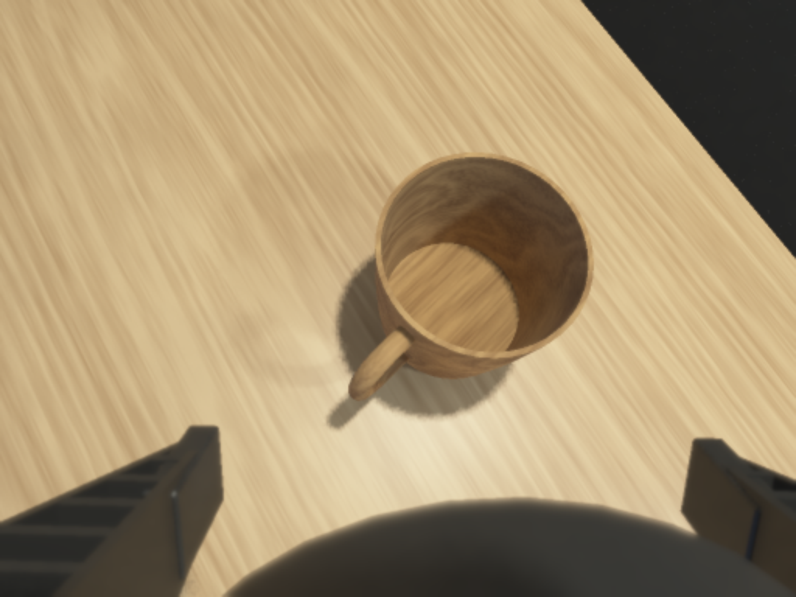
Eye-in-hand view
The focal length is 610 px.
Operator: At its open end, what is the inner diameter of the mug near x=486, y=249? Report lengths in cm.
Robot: 9.3
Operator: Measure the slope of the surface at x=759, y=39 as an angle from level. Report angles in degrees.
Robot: 90
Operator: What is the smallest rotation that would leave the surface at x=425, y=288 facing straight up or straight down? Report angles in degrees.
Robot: 0
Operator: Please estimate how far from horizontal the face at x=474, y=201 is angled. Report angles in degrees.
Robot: 85
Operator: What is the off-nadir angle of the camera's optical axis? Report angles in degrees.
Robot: 19
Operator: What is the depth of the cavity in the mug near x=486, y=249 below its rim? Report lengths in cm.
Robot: 8.2
